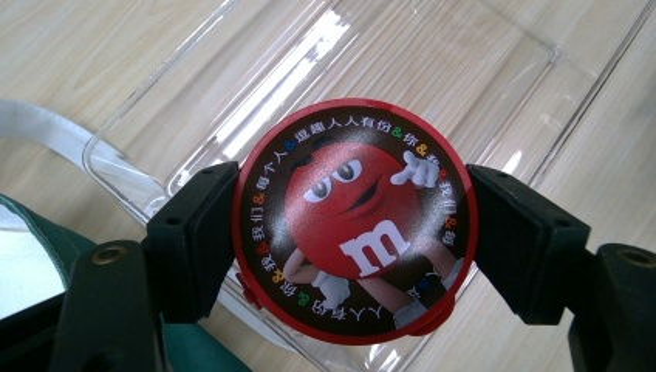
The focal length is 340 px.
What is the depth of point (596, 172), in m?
0.230
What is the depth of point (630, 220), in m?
0.225
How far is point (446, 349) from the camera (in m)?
0.206
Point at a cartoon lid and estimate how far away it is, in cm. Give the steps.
Location: (353, 203)
Edge pixels: (355, 99), (355, 343)
Size in pixels = 343 - 99 = 244 px
True size ≈ 5.6 cm
Depth = focal length × true size / size in pixels = 340 × 5.6 / 244 = 7.8 cm
